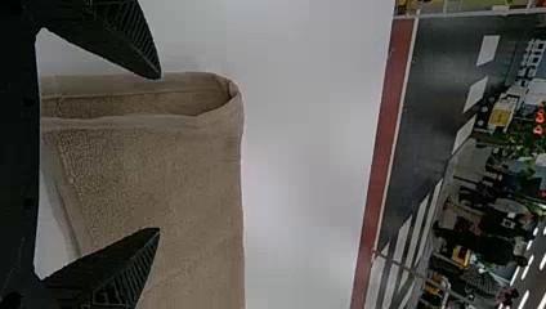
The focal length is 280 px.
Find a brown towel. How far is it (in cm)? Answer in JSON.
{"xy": [141, 137], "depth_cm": 23.2}
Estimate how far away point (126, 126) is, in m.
0.22
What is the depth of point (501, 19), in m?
5.74
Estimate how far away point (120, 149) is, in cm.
22.3
